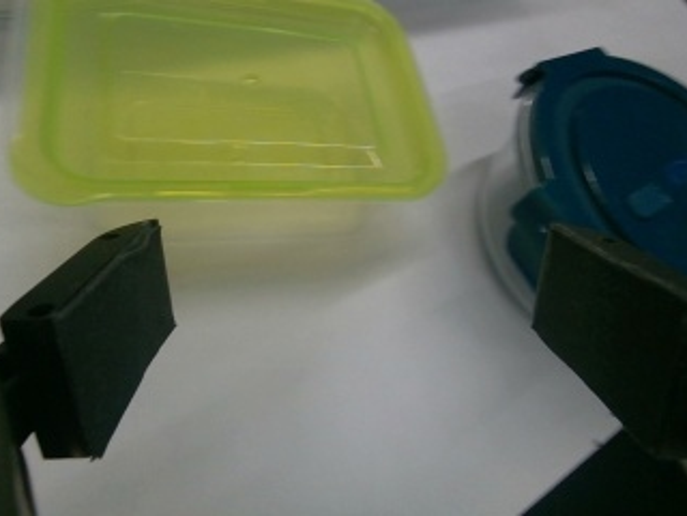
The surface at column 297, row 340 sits 189 millimetres from the camera.
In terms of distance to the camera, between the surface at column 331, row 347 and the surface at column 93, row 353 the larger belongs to the surface at column 331, row 347.
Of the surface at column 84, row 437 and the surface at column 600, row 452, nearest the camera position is the surface at column 84, row 437.
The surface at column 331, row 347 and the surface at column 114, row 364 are 121 millimetres apart.
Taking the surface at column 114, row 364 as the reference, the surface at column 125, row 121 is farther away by 78 millimetres.
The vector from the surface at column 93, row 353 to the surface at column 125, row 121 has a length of 111 millimetres.
